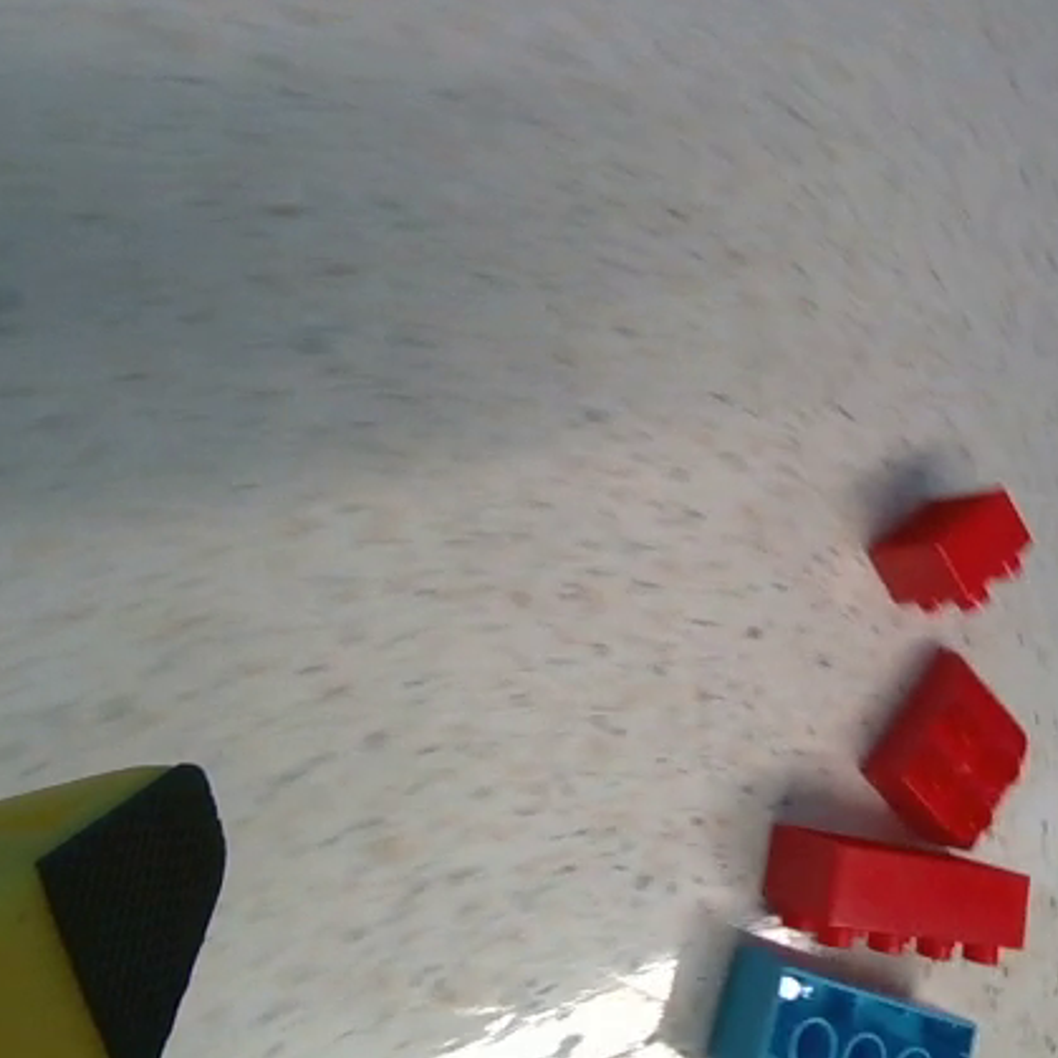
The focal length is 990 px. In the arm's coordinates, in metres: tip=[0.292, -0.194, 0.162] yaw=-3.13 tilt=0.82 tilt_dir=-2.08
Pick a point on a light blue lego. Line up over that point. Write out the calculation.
Light blue lego: at (786, 1016)
Spot straight below the gripper: (374, 734)
Error right in the picture ≈ 0.099 m
Error up in the picture ≈ -0.068 m
Picture right, in the arm's axes = (cos(yaw), sin(yaw)) = (cos(-3.13), sin(-3.13)) = (-1.000, -0.012)
Picture up, in the arm's axes = (-sin(yaw), cos(yaw)) = (0.012, -1.000)
Move = error right * picture right + error up * picture up = 0.099 * (-1.000, -0.012) + (-0.068) * (0.012, -1.000) = (-0.100, 0.067) m
Target = tip + move = (0.292, -0.194) + (-0.100, 0.067) = (0.192, -0.127) m
Length of the move = sqrt((-0.100)^2 + 0.067^2) = 0.120 m
Lined up before moving (within 0.02 m)? 0.120 >= 0.02, so no
